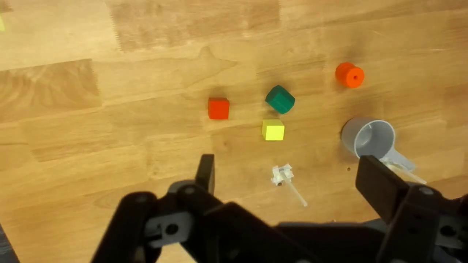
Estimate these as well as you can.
* **the green block located at (280, 99) aperture needed:** 2 in.
* **the green block located at (280, 99) distance from the yellow block located at (273, 126):** 2 in.
